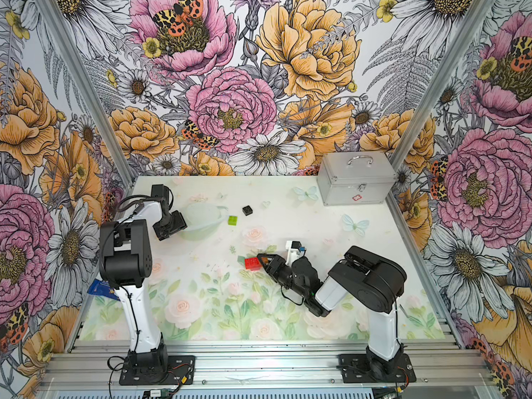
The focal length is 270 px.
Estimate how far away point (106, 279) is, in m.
0.566
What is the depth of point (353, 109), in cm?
101.6
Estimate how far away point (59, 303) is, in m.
0.810
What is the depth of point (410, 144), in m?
1.095
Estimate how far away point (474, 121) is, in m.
0.798
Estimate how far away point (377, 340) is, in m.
0.627
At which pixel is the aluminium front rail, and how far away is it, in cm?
(65, 366), 82.8 cm
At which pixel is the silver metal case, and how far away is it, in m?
(355, 178), 1.063 m
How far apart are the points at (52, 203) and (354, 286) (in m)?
0.836
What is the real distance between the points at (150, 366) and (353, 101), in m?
1.049
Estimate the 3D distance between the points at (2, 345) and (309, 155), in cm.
113.5
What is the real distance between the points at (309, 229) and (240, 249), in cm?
28.5
